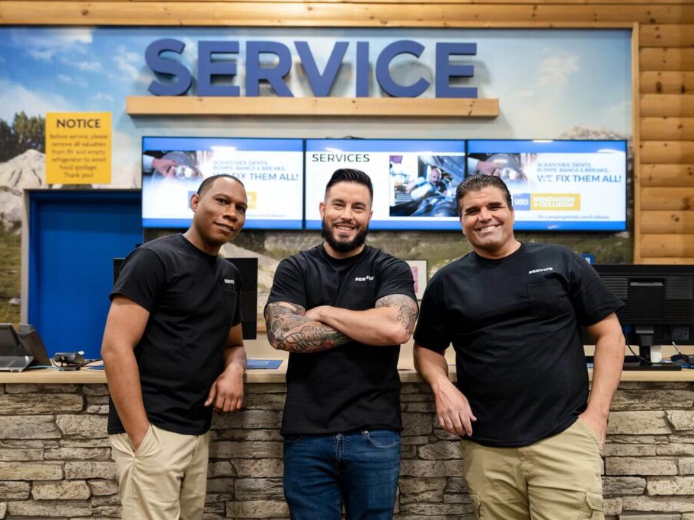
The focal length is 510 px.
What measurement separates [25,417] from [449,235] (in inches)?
126

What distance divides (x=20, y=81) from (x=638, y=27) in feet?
17.1

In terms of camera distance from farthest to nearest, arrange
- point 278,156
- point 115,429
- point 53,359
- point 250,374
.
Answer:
point 278,156 → point 53,359 → point 250,374 → point 115,429

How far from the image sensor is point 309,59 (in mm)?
4291

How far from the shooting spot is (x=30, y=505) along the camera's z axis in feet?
6.84

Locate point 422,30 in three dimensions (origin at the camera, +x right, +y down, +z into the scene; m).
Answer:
(0.64, -1.95, 4.36)

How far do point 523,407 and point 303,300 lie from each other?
80 centimetres

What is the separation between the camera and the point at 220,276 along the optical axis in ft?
5.89

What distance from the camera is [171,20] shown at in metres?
4.28

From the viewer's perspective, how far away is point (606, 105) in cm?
437

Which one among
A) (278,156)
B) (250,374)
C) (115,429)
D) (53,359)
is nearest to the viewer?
(115,429)

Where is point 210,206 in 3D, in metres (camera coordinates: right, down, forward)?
(-0.46, -0.18, 1.74)

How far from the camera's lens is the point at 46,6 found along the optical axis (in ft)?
14.0

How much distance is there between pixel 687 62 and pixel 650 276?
2.92 metres

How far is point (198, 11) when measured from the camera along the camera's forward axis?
429cm

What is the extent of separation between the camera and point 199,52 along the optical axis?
4.28 meters

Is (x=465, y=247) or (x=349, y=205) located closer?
(x=349, y=205)

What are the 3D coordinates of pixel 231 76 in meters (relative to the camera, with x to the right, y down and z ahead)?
(-0.98, -1.56, 4.34)

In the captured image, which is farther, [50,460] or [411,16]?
[411,16]

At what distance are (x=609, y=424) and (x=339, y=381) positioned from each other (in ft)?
4.01

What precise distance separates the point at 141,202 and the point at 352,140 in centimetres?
186

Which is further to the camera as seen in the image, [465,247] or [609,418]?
[465,247]

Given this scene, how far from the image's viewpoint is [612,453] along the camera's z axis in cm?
212
